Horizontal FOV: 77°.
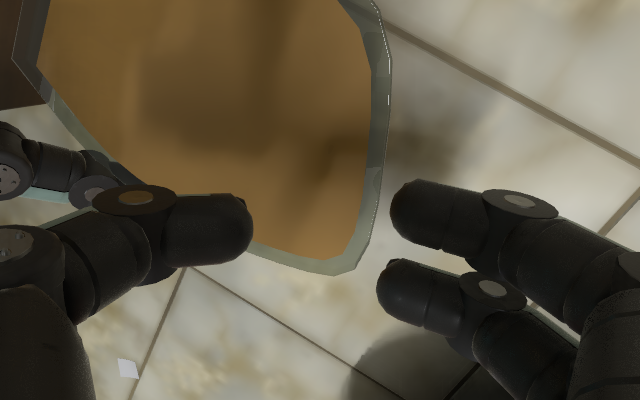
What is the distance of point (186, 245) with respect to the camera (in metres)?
0.12

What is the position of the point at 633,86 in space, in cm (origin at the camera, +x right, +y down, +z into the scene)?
(14.6, -5.3, 18.6)

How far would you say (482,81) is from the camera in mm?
202

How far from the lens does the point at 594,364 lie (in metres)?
0.06

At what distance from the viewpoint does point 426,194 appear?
0.395ft

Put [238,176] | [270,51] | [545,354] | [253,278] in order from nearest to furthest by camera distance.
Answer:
1. [545,354]
2. [270,51]
3. [238,176]
4. [253,278]

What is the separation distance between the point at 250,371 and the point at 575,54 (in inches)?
11.30

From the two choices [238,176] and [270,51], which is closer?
[270,51]

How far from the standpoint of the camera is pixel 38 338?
0.07 metres

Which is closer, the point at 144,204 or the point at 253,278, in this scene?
the point at 144,204

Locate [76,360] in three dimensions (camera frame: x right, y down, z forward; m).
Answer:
(-0.043, 0.028, 0.070)

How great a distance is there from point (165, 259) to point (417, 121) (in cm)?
15.0

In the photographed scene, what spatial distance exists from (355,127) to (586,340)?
0.13 m

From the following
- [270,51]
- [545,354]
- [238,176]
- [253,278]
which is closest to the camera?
[545,354]

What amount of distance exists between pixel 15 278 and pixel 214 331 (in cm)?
23.7

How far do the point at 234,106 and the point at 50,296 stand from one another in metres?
0.12

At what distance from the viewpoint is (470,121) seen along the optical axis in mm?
209

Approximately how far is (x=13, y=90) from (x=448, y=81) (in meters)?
0.23

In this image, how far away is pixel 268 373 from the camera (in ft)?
0.98

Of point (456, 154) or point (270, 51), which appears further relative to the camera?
point (456, 154)

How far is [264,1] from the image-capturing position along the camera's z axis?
0.17 meters

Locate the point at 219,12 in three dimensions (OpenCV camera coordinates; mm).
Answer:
(-44, -83, 176)

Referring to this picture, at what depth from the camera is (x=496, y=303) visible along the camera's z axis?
0.12 m
